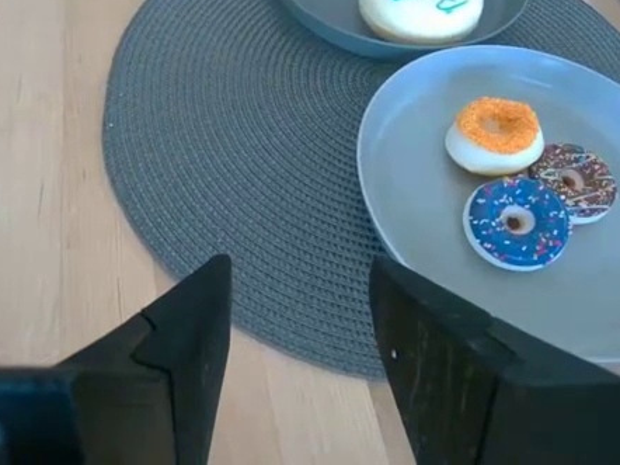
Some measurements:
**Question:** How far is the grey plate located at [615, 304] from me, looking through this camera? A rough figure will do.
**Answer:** 9 inches

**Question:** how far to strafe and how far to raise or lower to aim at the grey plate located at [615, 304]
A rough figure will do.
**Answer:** right: 7 inches; down: 3 inches

